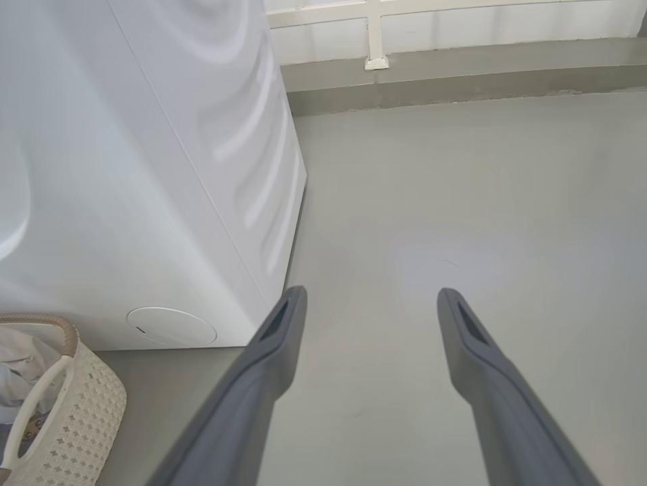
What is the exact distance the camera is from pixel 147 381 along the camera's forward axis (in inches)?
19.01

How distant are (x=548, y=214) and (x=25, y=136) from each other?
2.153 feet

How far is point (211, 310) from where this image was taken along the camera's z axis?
0.398 meters

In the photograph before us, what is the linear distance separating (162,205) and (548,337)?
45.6cm

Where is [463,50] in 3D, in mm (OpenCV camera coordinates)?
(403, -559, 909)

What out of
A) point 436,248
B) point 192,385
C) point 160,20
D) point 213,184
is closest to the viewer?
point 160,20

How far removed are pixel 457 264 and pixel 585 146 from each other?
1.432 feet

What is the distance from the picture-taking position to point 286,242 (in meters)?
0.543

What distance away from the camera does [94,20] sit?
0.203 m

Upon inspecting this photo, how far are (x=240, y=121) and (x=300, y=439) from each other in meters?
0.371

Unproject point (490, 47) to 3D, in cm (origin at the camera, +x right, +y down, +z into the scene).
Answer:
(47.9, -56.3, 89.2)

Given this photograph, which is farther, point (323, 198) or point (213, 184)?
point (323, 198)

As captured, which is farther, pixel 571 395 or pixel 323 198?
pixel 323 198

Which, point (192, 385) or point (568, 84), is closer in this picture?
point (192, 385)

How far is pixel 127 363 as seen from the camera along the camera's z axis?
0.511 meters

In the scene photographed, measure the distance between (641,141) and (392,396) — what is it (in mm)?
741

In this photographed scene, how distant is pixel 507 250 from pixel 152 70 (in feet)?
1.645

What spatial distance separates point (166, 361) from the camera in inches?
19.61

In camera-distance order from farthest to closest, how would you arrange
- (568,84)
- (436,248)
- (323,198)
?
(568,84), (323,198), (436,248)

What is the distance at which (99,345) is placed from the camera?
496 mm

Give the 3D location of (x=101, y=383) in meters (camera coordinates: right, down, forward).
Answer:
(-0.262, 0.167, 0.414)

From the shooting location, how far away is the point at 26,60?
0.201 meters

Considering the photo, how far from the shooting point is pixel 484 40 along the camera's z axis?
88.9cm
